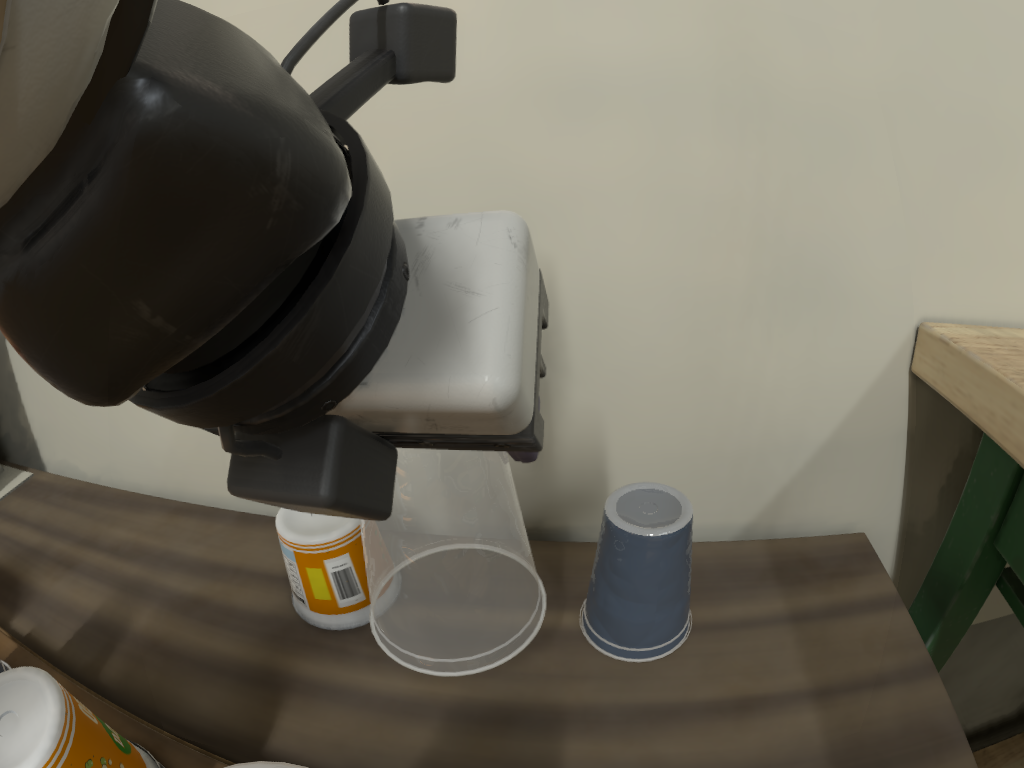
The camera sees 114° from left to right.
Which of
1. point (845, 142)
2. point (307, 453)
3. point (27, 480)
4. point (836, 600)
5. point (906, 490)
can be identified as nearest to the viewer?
point (307, 453)

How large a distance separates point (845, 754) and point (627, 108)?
1.206 ft

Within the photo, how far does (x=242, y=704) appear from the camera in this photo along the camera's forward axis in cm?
22.5

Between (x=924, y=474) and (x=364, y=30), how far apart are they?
46.0cm

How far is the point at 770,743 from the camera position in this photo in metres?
0.189

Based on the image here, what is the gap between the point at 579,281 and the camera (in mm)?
308

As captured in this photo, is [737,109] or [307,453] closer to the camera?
[307,453]

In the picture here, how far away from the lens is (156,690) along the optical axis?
0.222 m

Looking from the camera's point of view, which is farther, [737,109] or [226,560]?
[226,560]

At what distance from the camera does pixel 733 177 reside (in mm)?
267

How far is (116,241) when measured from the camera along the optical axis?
4.6 cm

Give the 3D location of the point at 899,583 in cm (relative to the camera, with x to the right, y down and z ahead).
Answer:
(36.6, 18.9, 36.4)

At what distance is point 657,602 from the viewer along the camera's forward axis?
0.959 feet

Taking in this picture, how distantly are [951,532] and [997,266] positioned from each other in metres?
0.198

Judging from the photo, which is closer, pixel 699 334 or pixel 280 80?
pixel 280 80

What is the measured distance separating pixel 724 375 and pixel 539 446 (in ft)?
0.746

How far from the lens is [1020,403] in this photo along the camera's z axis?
0.565 ft

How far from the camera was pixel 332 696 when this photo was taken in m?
0.237

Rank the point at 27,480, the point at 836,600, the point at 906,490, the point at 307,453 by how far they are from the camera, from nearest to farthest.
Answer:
the point at 307,453
the point at 836,600
the point at 906,490
the point at 27,480

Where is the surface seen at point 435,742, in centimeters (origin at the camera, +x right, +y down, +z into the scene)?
(-3.8, 17.9, 21.2)

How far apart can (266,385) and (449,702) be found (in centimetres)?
23.2

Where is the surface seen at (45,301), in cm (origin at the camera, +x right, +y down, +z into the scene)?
(-5.6, -1.0, 4.3)

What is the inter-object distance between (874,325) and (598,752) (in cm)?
30.8
